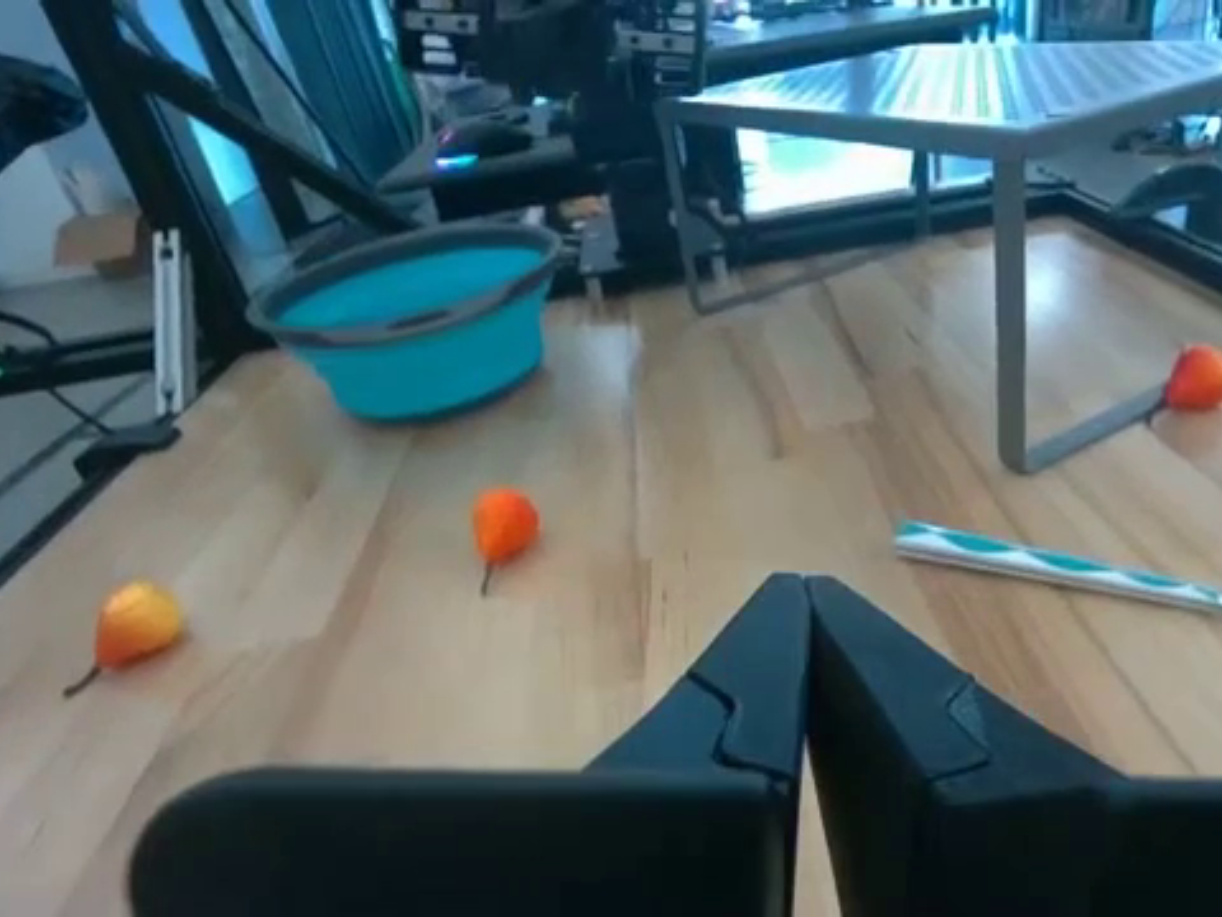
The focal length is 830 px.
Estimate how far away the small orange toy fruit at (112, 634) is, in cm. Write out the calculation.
Physical size ≈ 2.7 cm
Edges: (100, 610), (129, 666)
Size in pixels = √((129 − 100)² + (666 − 610)²) = 63 px
Depth = focal length × physical size / size in pixels = 830 × 2.7 / 63 = 35.6 cm
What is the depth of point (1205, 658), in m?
0.278
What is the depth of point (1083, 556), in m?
0.333
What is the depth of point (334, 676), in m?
0.330
